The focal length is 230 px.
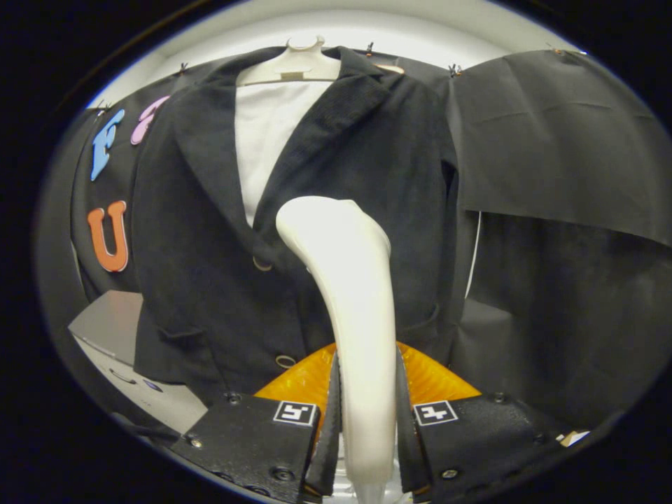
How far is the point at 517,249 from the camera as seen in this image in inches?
20.62

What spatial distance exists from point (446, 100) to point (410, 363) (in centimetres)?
102.0

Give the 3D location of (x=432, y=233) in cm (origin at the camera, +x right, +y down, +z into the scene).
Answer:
(9.6, -2.2, 21.2)

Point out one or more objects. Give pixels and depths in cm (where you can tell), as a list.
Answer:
- white shirt (266, 141): 18.4 cm
- grey box (110, 330)
- pale hanger (299, 63)
- dark jacket (211, 230): 18.2 cm
- garment steamer (353, 308): 11.6 cm

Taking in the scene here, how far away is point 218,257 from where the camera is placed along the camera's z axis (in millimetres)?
187

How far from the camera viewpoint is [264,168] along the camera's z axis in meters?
0.19

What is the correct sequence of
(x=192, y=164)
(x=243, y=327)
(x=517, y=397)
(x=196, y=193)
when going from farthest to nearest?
1. (x=517, y=397)
2. (x=243, y=327)
3. (x=196, y=193)
4. (x=192, y=164)

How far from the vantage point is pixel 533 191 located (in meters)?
0.39

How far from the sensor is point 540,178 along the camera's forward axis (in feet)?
1.19

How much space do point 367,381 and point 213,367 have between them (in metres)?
0.19

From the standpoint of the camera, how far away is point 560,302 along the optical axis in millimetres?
367

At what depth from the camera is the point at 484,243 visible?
0.66 meters

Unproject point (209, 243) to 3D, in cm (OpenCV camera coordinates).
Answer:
(-11.7, -0.9, 18.4)

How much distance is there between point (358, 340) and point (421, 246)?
0.452 feet

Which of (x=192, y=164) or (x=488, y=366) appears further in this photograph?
(x=488, y=366)

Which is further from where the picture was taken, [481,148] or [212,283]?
[481,148]

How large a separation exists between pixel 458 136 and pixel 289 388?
0.92m

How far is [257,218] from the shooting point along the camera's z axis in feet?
0.60
